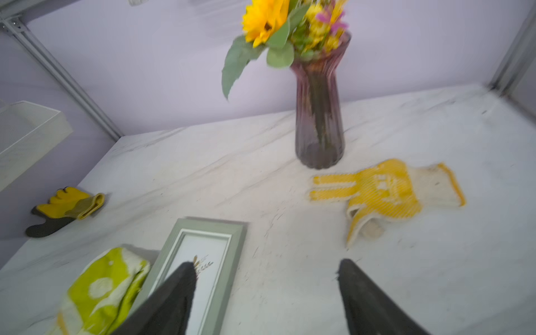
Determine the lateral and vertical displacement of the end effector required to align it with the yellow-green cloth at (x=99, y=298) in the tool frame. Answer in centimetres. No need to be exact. left by 28 centimetres, then down by 24 centimetres
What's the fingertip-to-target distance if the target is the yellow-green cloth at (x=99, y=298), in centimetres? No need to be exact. 39 centimetres
